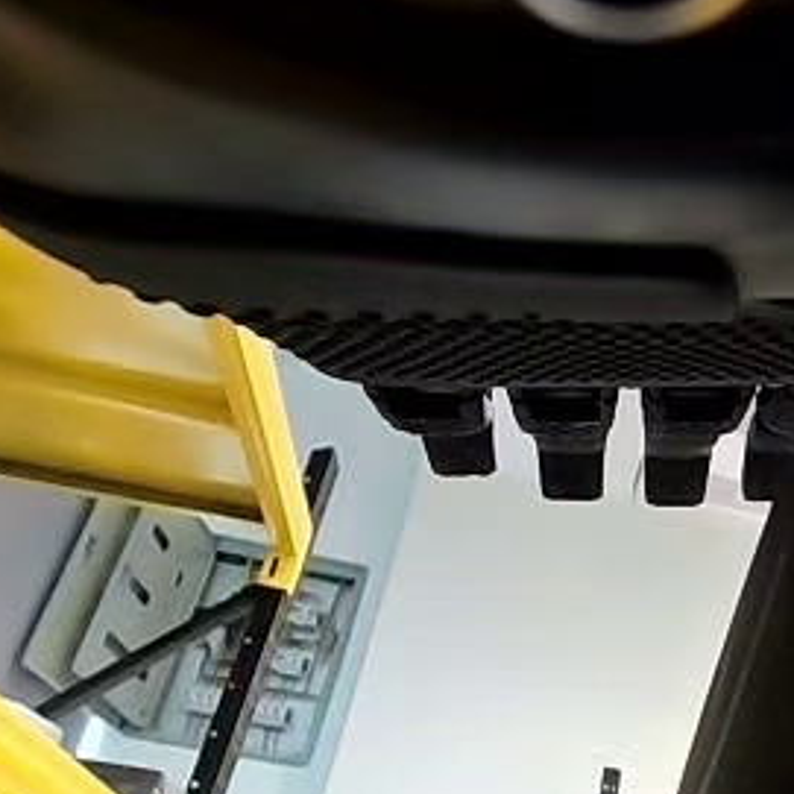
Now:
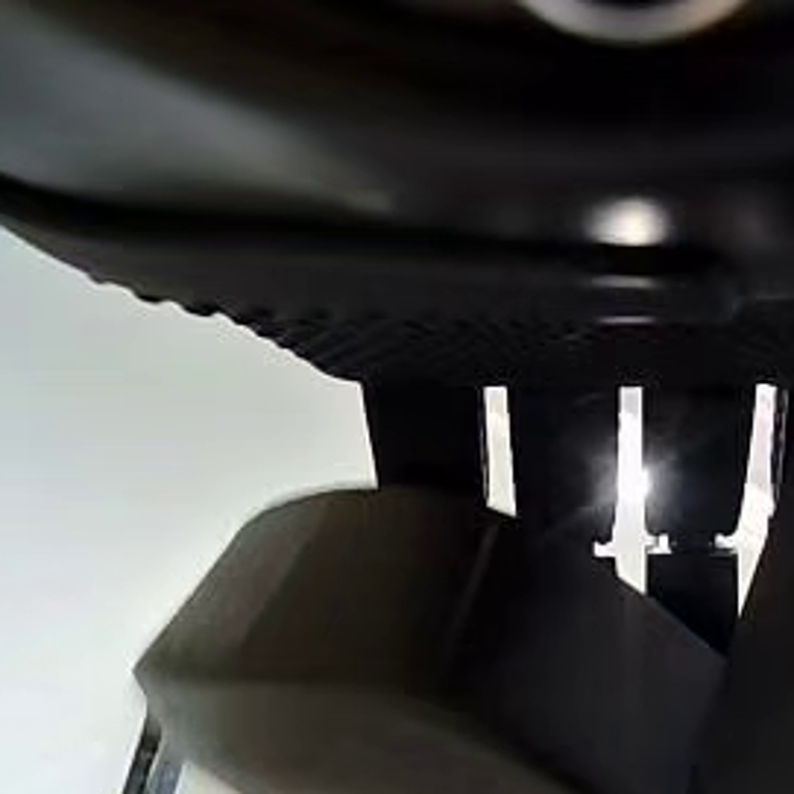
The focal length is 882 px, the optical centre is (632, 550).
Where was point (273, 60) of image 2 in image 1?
on the gripper
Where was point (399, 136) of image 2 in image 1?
on the gripper
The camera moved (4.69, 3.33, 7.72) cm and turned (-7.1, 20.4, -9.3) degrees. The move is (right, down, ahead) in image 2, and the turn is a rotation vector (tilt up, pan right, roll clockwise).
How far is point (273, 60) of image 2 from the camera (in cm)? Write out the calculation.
Same point in image 1: it moves with the camera, so can't triangulate
Estimated depth ≈ 5.1 cm
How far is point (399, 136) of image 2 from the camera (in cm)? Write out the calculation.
Same point in image 1: it moves with the camera, so can't triangulate
Estimated depth ≈ 5.5 cm
